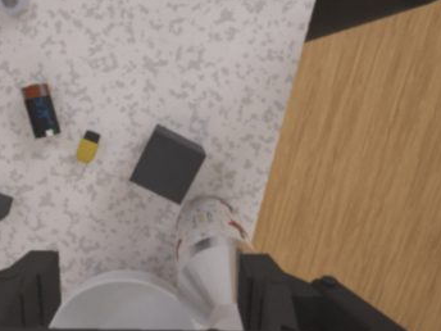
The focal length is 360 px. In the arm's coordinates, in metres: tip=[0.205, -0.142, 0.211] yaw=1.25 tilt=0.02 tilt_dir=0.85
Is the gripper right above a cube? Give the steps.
Cube: at (168, 165)
Spot straight below the gripper: (164, 160)
Error right in the picture ~ 0.003 m
Error up in the picture ~ -0.004 m
Picture right, in the arm's axes = (cos(yaw), sin(yaw)) = (cos(1.25), sin(1.25)) = (0.315, 0.949)
Picture up, in the arm's axes = (-sin(yaw), cos(yaw)) = (-0.949, 0.315)
Move = error right * picture right + error up * picture up = 0.003 * (0.315, 0.949) + (-0.004) * (-0.949, 0.315) = (0.005, 0.002) m
New position = tip + move = (0.205, -0.142) + (0.005, 0.002) = (0.210, -0.140) m
Length of the move = sqrt(0.005**2 + 0.002**2) = 0.005 m
Lined up (within 0.02 m)? 0.005 < 0.02, so yes
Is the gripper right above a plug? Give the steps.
Plug: at (88, 147)
Spot straight below the gripper: (164, 160)
Error right in the picture ~ -0.077 m
Error up in the picture ~ 0.004 m
Picture right, in the arm's axes = (cos(yaw), sin(yaw)) = (cos(1.25), sin(1.25)) = (0.315, 0.949)
Picture up, in the arm's axes = (-sin(yaw), cos(yaw)) = (-0.949, 0.315)
Move = error right * picture right + error up * picture up = -0.077 * (0.315, 0.949) + 0.004 * (-0.949, 0.315) = (-0.028, -0.072) m
New position = tip + move = (0.205, -0.142) + (-0.028, -0.072) = (0.177, -0.214) m
Length of the move = sqrt((-0.028)**2 + (-0.072)**2) = 0.077 m
Lined up (within 0.02 m)? 0.077 >= 0.02, so no
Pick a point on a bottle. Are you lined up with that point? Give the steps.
Bottle: at (210, 260)
Spot straight below the gripper: (164, 160)
Error right in the picture ~ 0.036 m
Error up in the picture ~ -0.055 m
Picture right, in the arm's axes = (cos(yaw), sin(yaw)) = (cos(1.25), sin(1.25)) = (0.315, 0.949)
Picture up, in the arm's axes = (-sin(yaw), cos(yaw)) = (-0.949, 0.315)
Move = error right * picture right + error up * picture up = 0.036 * (0.315, 0.949) + (-0.055) * (-0.949, 0.315) = (0.064, 0.017) m
New position = tip + move = (0.205, -0.142) + (0.064, 0.017) = (0.269, -0.125) m
Length of the move = sqrt(0.064**2 + 0.017**2) = 0.066 m
Lined up (within 0.02 m)? 0.066 >= 0.02, so no
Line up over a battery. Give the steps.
Battery: at (40, 111)
Spot straight below the gripper: (164, 160)
Error right in the picture ~ -0.119 m
Error up in the picture ~ 0.040 m
Picture right, in the arm's axes = (cos(yaw), sin(yaw)) = (cos(1.25), sin(1.25)) = (0.315, 0.949)
Picture up, in the arm's axes = (-sin(yaw), cos(yaw)) = (-0.949, 0.315)
Move = error right * picture right + error up * picture up = -0.119 * (0.315, 0.949) + 0.040 * (-0.949, 0.315) = (-0.075, -0.100) m
New position = tip + move = (0.205, -0.142) + (-0.075, -0.100) = (0.130, -0.242) m
Length of the move = sqrt((-0.075)**2 + (-0.100)**2) = 0.125 m
Already lined up (within 0.02 m)? 0.125 >= 0.02, so no
